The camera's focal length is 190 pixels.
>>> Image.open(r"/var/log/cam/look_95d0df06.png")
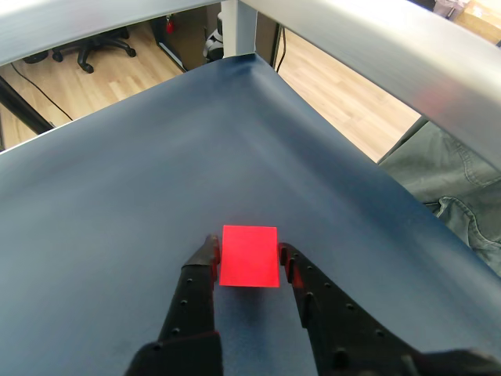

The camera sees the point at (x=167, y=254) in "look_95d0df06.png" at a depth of 5.7 inches.
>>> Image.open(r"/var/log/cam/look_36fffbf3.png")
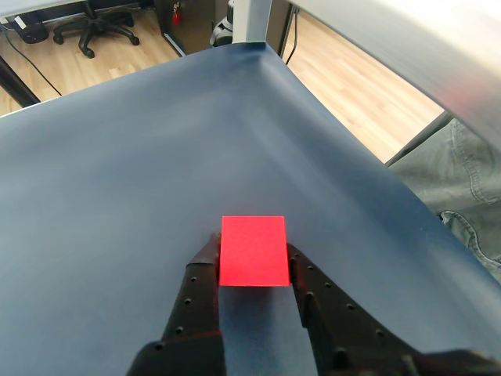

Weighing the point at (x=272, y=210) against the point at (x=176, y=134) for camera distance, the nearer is the point at (x=272, y=210).
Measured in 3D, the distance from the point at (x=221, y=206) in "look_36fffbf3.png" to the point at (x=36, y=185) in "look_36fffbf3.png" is 6.2 inches.
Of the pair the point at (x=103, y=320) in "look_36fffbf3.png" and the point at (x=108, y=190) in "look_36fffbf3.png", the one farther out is the point at (x=108, y=190) in "look_36fffbf3.png".
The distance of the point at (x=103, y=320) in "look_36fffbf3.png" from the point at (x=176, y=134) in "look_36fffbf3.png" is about 6.1 inches.
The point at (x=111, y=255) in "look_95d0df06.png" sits 5.6 inches from the camera.
